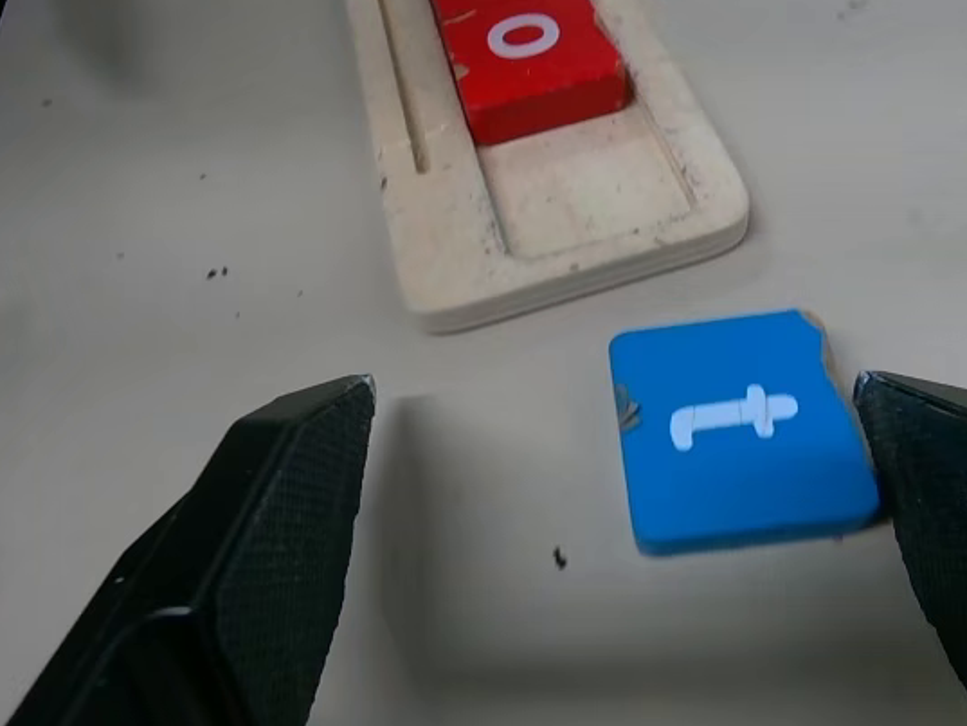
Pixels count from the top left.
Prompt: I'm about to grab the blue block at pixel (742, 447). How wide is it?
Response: 3.1 cm

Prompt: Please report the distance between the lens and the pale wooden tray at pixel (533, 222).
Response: 12.4 cm

